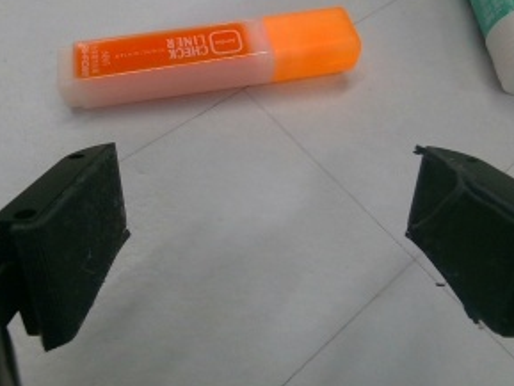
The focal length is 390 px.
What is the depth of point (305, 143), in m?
0.15
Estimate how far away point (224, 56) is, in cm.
14.3
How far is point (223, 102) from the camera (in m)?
0.16
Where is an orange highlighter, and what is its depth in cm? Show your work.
Location: (280, 48)
Edge pixels: (59, 78), (357, 37)
Apparent size = sqrt((357 - 59)**2 + (78 - 37)**2) = 301 px
Real size ~ 11.3 cm
Depth = focal length * real size / apparent size = 390 * 11.3 / 301 = 14.6 cm
